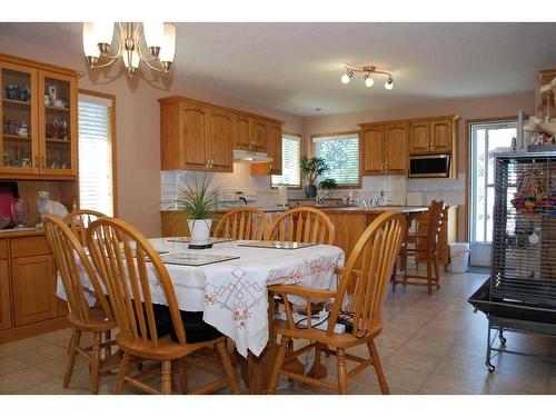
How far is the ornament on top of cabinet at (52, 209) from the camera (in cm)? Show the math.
Edge pixels: (37, 191), (67, 216)
True span ≈ 32.1 cm
Span in the image = √((67 − 37)² + (216 − 191)²) = 39 px
Focal length ≈ 450 px
Distance from the camera = focal length × true span / span in the image = 450 × 32.1 / 39 = 370.4 cm
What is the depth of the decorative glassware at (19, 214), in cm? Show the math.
Edge pixels: (19, 197), (19, 227)
True span ≈ 24.6 cm
Span in the image = 227 − 197 = 30 px
Distance from the camera = focal length × true span / span in the image = 450 × 24.6 / 30 = 369.0 cm
